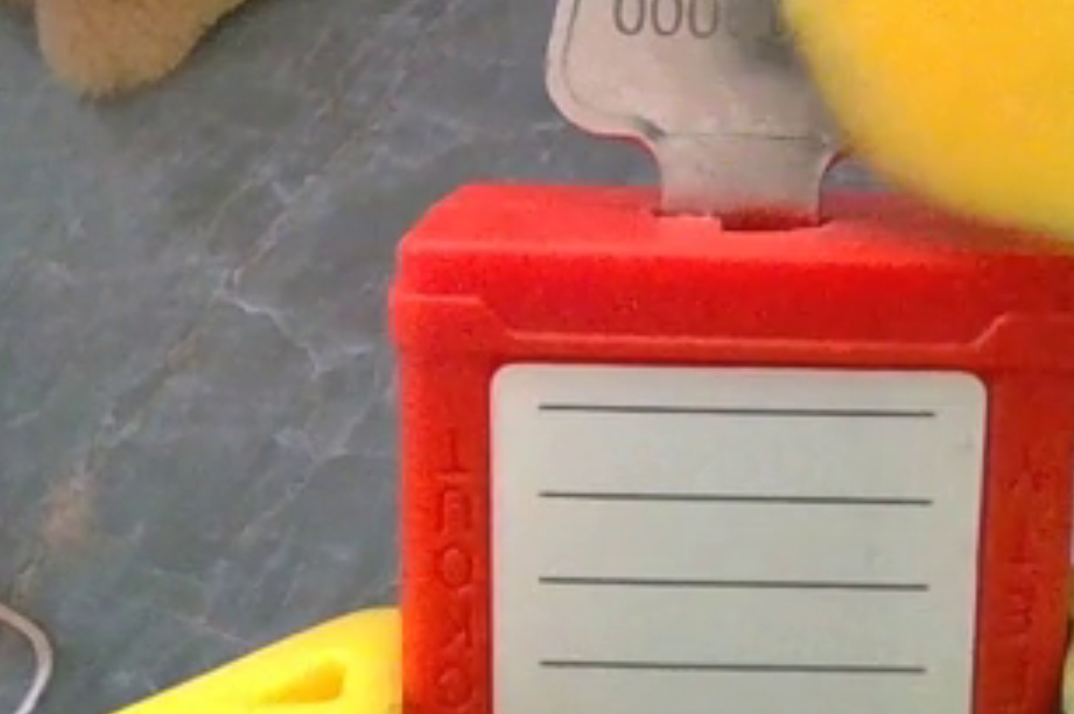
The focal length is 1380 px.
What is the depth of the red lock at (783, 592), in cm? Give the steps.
Physical size ≈ 3.6 cm
Opposite edges: (403, 582), (1063, 600)
Size in pixels = sqrt((1063 - 403)^2 + (600 - 582)^2) = 660 px
Depth = focal length * physical size / size in pixels = 1380 * 3.6 / 660 = 7.5 cm
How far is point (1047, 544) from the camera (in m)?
0.07
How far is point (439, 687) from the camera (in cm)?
7.3
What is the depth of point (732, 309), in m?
0.07
